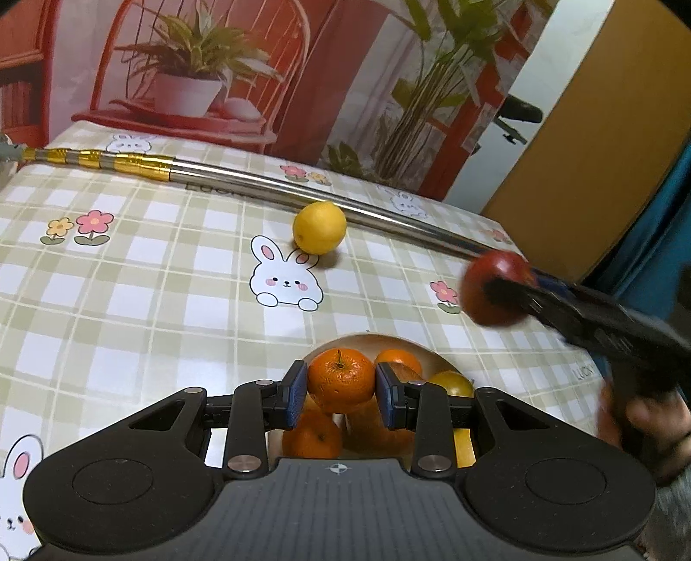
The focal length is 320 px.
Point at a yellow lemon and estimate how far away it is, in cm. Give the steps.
Pixel: (320, 222)
Edge pixels: (293, 228), (345, 228)
Size in the image = 345 - 293 = 52 px
Actual size ≈ 5.4 cm
Distance from the camera = focal length × actual size / size in the image = 320 × 5.4 / 52 = 33.2 cm
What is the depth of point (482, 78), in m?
0.605
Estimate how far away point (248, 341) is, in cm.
24.4
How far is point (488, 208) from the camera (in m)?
0.737
